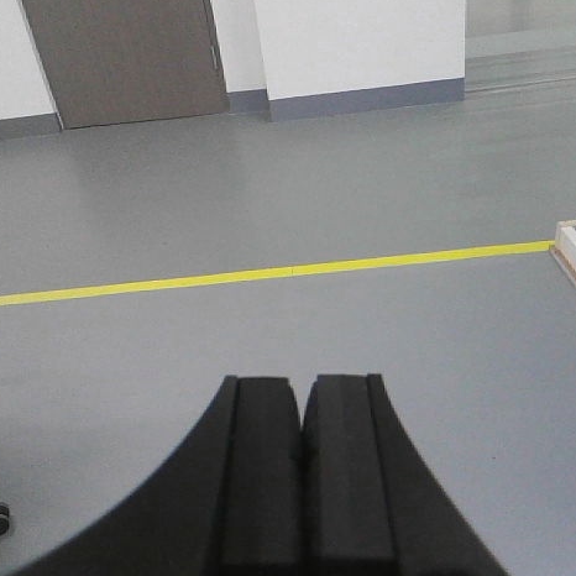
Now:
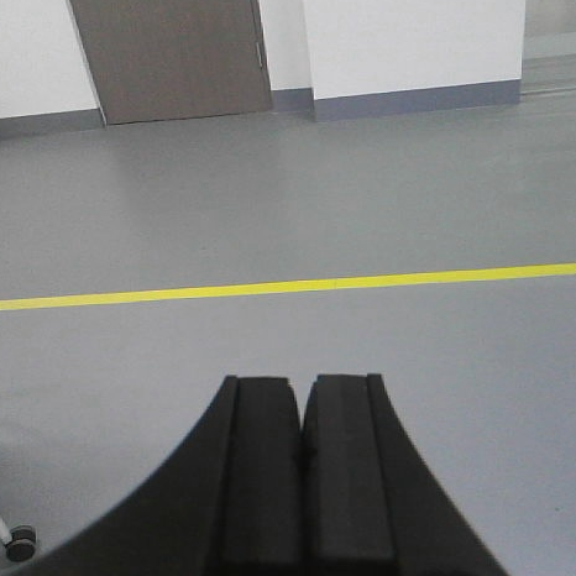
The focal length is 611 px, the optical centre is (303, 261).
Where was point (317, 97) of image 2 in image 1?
[271, 97]
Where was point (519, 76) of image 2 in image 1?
[463, 74]
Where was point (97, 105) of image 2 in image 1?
[54, 110]
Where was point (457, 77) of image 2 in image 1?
[405, 76]
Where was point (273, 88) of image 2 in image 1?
[229, 90]
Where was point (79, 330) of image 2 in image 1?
[46, 324]
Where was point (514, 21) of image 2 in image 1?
[456, 23]
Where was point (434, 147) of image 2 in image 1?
[384, 143]
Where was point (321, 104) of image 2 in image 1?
[276, 104]
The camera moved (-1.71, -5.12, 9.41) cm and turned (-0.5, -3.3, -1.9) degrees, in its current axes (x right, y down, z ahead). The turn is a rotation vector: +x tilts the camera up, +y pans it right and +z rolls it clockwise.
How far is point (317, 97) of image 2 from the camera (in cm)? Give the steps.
In image 1: (271, 97)
Lens distortion: small
With the camera's turn undone = (271, 97) rotated by (0.5, 3.3, 1.9) degrees = (312, 91)
Parallax in y = 91 - 97 = -6 px, too small to triangulate
Depth: about 288.1 cm
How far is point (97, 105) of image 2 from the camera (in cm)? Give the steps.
In image 1: (54, 110)
Lens distortion: small
With the camera's turn undone = (54, 110) rotated by (0.5, 3.3, 1.9) degrees = (99, 100)
Parallax in y = 100 - 105 = -5 px, too small to triangulate
Depth: about 323.4 cm
